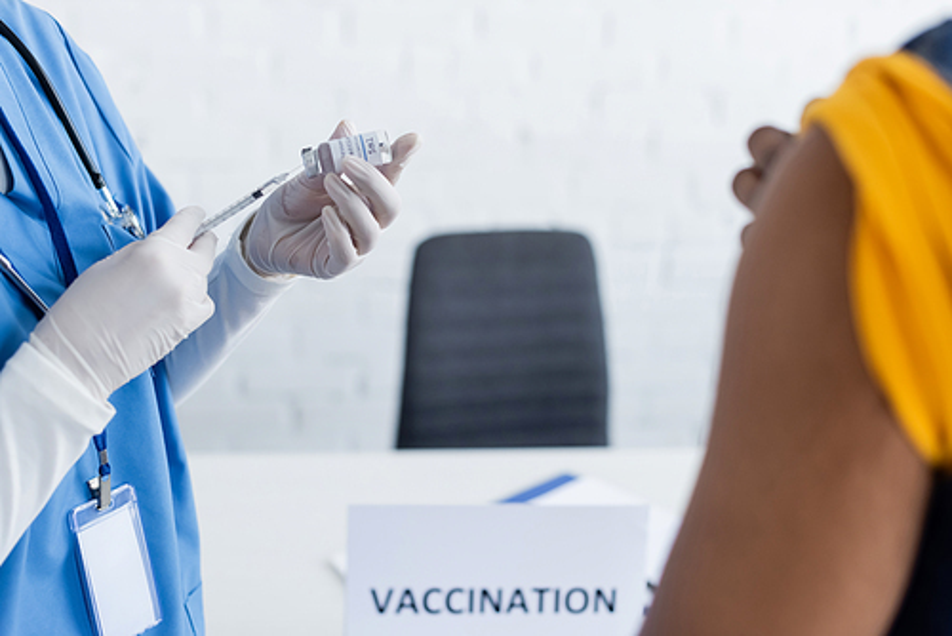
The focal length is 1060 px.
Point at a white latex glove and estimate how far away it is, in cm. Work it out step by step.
Pixel: (134, 305)
Edges: (67, 366), (212, 235)
Size in pixels = √((212 − 67)² + (366 − 235)²) = 195 px
Actual size ≈ 12.5 cm
Distance from the camera = focal length × actual size ÷ size in pixels = 1060 × 12.5 ÷ 195 = 67.9 cm
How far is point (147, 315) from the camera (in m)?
0.69
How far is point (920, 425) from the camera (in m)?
0.42
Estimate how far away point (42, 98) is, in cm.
72.2
